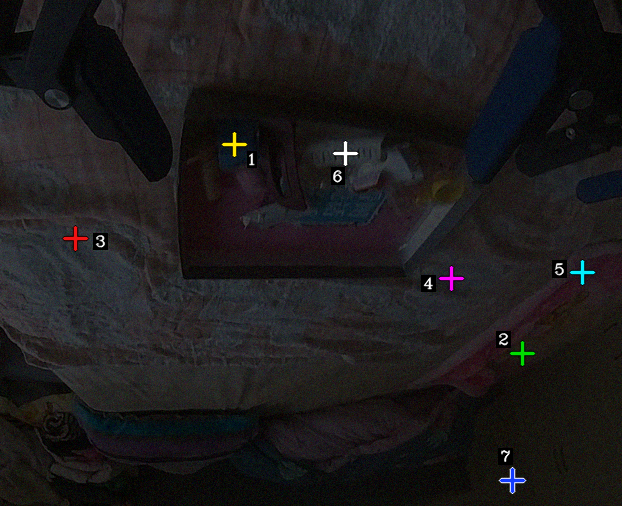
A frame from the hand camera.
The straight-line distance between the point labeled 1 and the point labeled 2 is 142.4 centimetres.
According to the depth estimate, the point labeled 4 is 61.1 centimetres from the camera.
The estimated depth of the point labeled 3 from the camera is 37.1 centimetres.
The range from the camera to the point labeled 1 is 27.8 centimetres.
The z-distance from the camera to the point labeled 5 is 68.5 centimetres.
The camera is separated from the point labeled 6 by 30.3 centimetres.
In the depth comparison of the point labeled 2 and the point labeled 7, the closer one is the point labeled 2.
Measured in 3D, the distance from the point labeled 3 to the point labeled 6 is 31.8 centimetres.
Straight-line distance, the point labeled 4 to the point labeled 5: 38.8 centimetres.
